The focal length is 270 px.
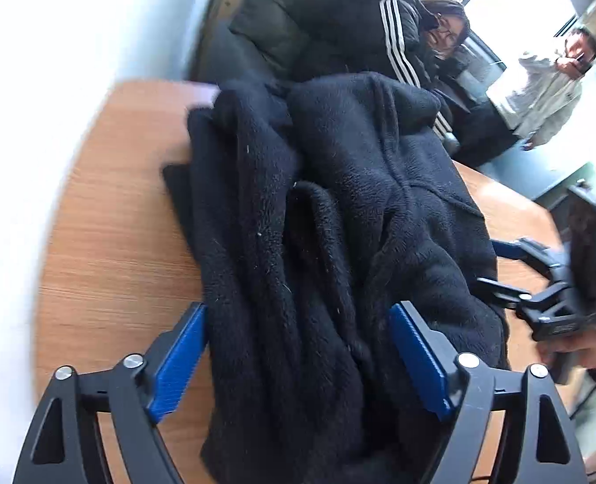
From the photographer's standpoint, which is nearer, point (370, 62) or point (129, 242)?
point (129, 242)

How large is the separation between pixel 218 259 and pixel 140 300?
11.0 cm

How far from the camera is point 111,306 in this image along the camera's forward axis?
0.596 feet

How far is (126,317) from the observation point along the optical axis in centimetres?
18.4

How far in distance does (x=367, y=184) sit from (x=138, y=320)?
0.199 metres

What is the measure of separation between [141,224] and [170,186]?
0.145 ft

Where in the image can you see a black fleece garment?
[340, 259]

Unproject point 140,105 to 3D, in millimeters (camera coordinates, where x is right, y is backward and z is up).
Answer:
(-197, -266, 166)

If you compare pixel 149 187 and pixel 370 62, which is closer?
pixel 149 187

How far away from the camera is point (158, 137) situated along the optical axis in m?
0.261

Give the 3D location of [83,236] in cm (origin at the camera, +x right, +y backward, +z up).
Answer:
(-19.5, -19.1, 0.3)

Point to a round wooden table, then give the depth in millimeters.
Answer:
(107,224), 205 millimeters

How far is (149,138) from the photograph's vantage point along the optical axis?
0.842 ft

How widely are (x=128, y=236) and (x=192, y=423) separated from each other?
16.8 centimetres

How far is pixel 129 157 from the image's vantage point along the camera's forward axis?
23.9 centimetres

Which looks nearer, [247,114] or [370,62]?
[247,114]

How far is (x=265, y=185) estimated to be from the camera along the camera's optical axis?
0.467 ft

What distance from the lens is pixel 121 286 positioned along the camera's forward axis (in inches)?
7.56

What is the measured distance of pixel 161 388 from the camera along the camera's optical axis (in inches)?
2.50
